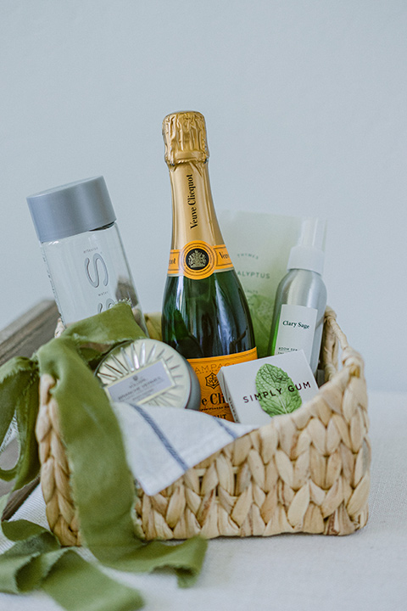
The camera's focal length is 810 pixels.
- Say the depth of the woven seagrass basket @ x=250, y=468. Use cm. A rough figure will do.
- approx. 53 centimetres
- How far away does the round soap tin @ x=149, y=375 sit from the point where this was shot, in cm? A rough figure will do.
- approx. 56 centimetres
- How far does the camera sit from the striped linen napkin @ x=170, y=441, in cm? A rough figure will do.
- approx. 52 centimetres
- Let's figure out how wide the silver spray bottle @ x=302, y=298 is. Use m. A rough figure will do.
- approx. 0.04 metres
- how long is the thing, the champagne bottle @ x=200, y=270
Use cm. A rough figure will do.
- approx. 26 centimetres
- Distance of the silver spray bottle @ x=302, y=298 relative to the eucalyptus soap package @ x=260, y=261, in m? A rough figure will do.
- approx. 0.08 metres
